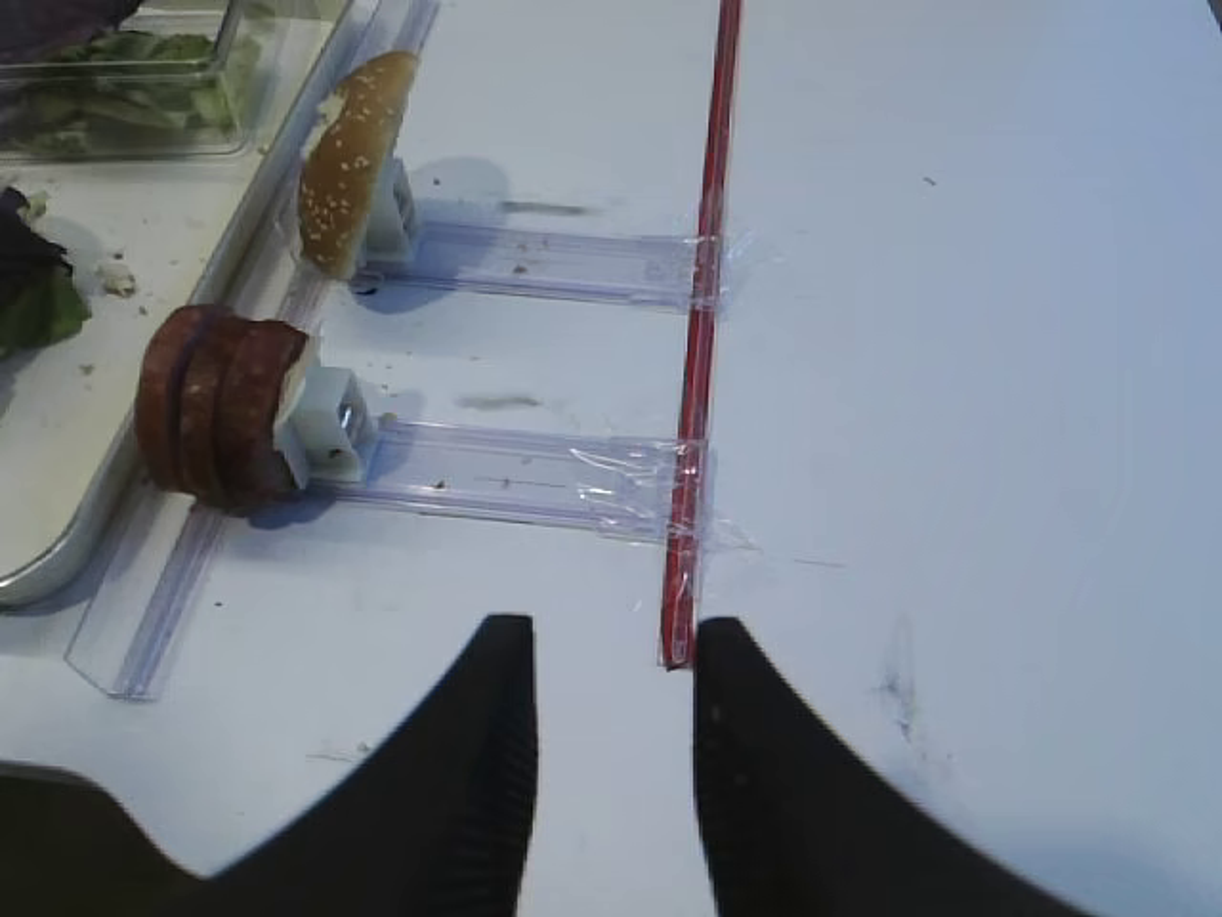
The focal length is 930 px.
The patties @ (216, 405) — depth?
28.8 cm, roughly.

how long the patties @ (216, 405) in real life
Best guess, 6.5 cm.

